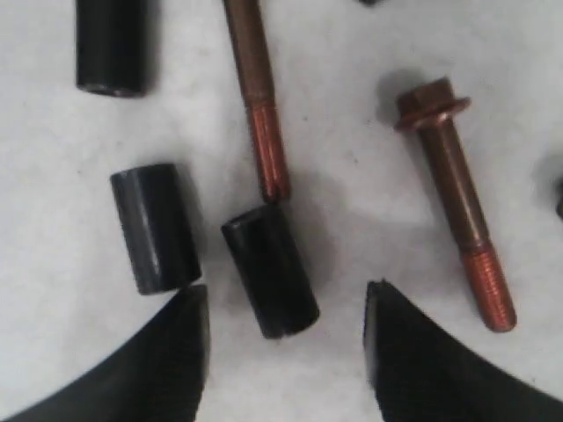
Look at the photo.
Q1. how long is the black sleeve
(in millimeters) Just the number.
A1. 37

Q2. What's the grasp width for the black sleeve in millimeters? Just the number.
A2. 18

Q3. What's the depth to the black sleeve in millimeters? Just the number.
A3. 123

